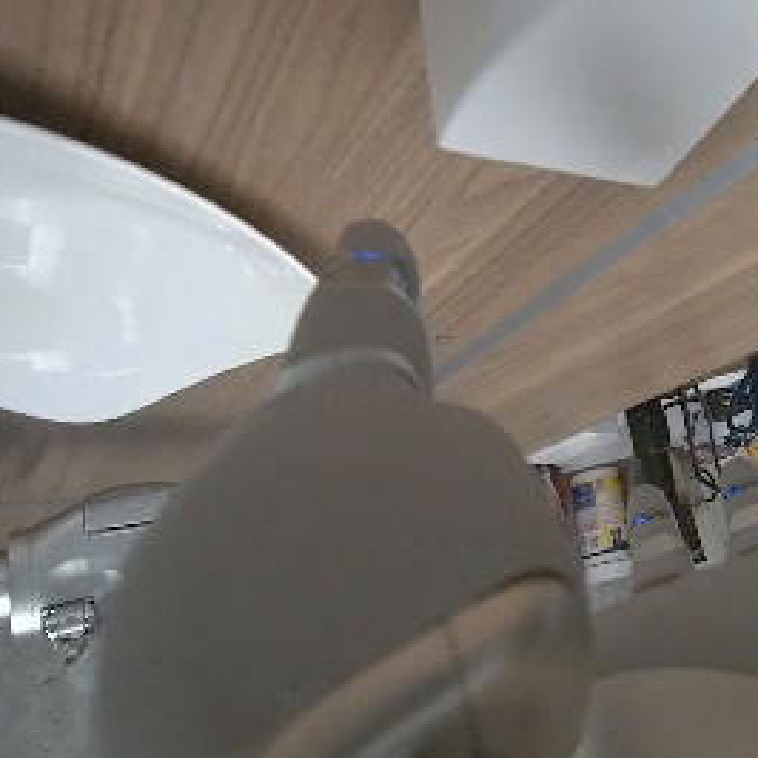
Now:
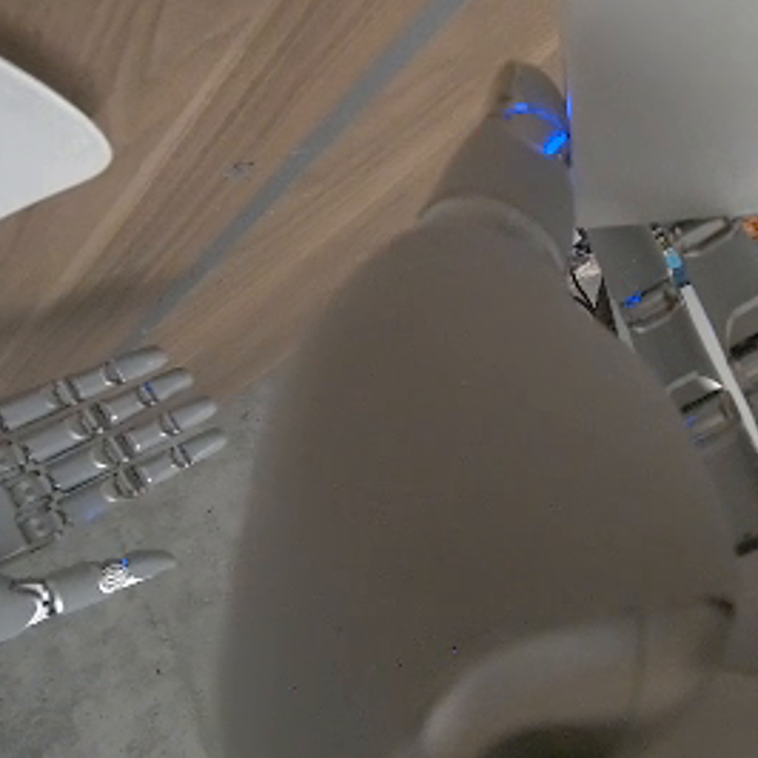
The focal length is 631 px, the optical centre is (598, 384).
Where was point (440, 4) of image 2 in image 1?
[629, 236]
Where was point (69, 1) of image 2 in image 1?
[349, 218]
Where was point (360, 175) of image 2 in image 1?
[535, 356]
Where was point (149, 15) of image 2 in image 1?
[401, 231]
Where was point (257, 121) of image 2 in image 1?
[462, 308]
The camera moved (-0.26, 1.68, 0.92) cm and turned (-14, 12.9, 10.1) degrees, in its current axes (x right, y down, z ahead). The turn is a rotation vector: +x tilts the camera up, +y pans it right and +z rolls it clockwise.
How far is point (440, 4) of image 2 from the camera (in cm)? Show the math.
Same point in image 1: (629, 236)
Lens distortion: small, but non-square pixels can throw off triangulation
Depth by eye ≈ 30.4 cm
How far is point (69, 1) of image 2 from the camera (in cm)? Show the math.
Same point in image 1: (349, 218)
Lens distortion: small, but non-square pixels can throw off triangulation
Depth by eye ≈ 21.7 cm
